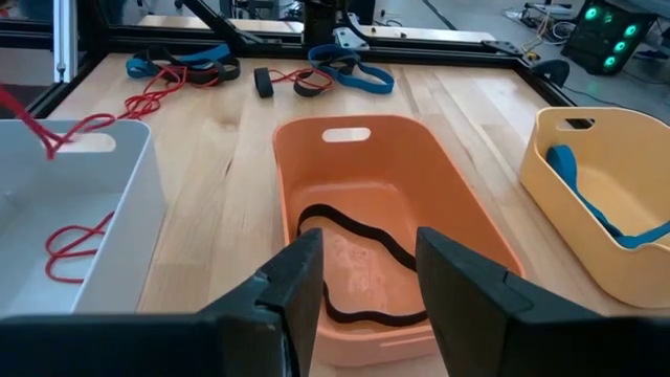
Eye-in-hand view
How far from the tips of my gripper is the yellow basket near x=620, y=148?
about 16.7 in
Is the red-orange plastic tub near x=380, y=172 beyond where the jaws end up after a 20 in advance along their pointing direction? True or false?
false
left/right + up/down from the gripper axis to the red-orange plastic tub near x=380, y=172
right: 1.5 in, down: 2.2 in
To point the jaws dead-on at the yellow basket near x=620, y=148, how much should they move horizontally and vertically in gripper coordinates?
right: 12.4 in, down: 1.5 in
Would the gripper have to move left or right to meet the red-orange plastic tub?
right
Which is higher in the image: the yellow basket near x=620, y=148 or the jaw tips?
the yellow basket near x=620, y=148
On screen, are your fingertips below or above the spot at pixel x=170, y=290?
above
